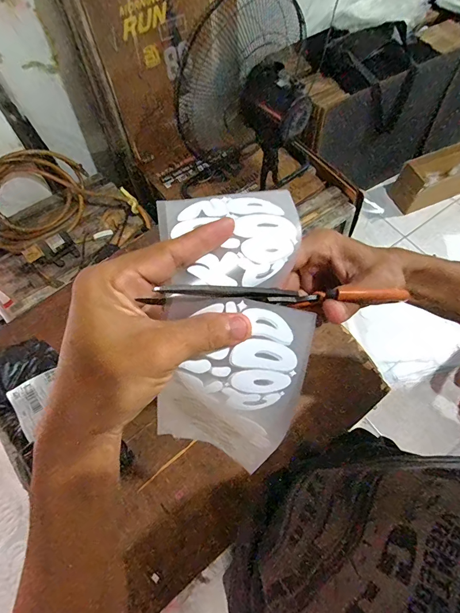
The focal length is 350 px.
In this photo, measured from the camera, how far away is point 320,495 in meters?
0.376

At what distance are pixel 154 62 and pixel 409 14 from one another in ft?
4.282

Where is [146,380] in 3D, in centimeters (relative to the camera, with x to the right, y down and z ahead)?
(-4.1, 3.6, 17.3)

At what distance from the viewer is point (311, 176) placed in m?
1.194

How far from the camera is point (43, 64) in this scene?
1062 mm

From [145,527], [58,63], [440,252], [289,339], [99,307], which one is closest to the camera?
[99,307]

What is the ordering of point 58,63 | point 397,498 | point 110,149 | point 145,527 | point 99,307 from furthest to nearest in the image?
point 110,149
point 58,63
point 145,527
point 397,498
point 99,307

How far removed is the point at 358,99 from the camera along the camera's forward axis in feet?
4.836

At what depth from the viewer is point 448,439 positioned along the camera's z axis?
1.336 meters

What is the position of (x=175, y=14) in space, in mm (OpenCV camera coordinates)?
(-152, -816, 990)

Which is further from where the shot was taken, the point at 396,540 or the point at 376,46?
the point at 376,46

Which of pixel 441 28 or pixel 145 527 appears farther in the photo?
pixel 441 28

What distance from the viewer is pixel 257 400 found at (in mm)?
229

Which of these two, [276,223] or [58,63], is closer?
[276,223]

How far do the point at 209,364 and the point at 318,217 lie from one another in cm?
101.7

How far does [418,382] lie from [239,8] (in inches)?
56.71

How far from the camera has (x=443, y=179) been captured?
1.853 m

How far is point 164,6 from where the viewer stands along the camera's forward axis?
3.148 ft

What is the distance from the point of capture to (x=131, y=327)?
0.177m

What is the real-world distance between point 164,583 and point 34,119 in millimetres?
1288

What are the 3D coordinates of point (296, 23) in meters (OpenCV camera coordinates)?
(0.176, -0.750, 0.941)

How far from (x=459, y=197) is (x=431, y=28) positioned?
80.3 centimetres

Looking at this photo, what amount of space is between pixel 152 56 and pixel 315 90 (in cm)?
58.7
